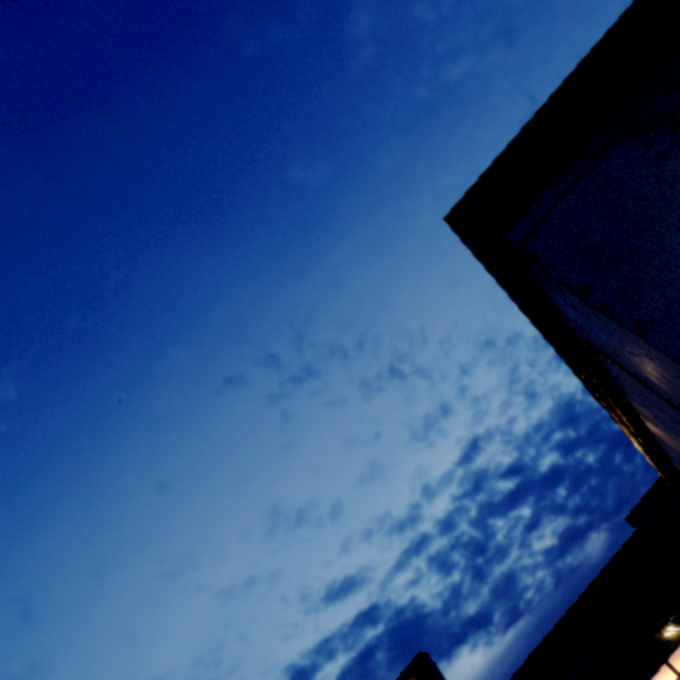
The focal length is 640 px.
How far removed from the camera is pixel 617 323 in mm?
2384

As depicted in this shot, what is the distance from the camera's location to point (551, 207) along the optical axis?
2629 mm

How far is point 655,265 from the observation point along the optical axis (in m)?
2.34

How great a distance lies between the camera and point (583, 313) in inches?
108

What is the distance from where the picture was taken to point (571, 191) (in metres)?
2.63

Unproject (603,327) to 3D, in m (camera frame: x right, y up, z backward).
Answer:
(1.16, 0.08, -2.68)

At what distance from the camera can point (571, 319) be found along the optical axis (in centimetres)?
316

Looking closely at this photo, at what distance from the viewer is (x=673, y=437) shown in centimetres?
428

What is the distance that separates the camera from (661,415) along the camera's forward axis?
3.76 metres

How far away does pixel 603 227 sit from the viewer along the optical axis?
98.3 inches
